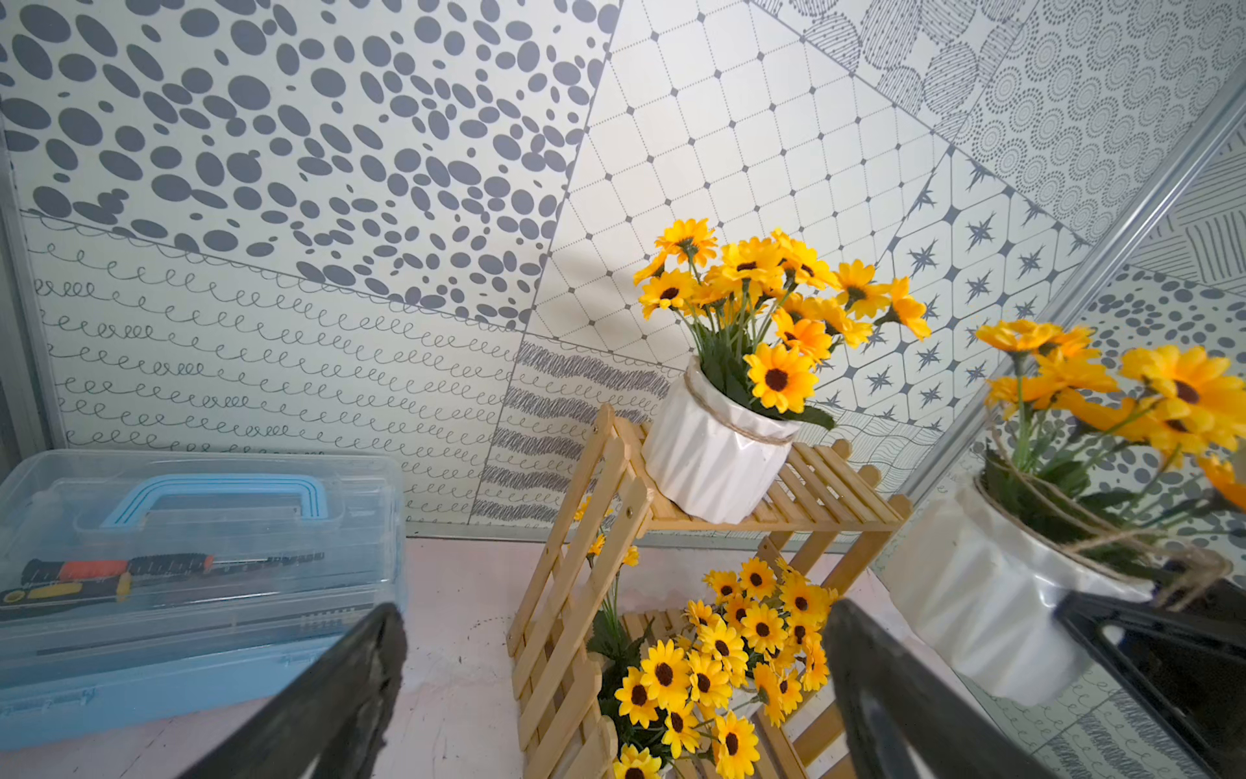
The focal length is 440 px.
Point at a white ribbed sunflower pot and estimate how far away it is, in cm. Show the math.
Location: (980, 580)
Opposite edges: (963, 674), (1043, 538)
Span in pixels = √((1043 − 963)² + (674 − 538)²) = 158 px
Physical span ≈ 8.2 cm
Depth = focal length × physical span / span in pixels = 440 × 8.2 / 158 = 22.8 cm
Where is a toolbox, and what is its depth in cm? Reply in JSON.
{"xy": [188, 572], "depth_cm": 32.4}
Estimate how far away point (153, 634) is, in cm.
29.6
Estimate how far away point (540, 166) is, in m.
0.40
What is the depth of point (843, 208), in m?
0.51
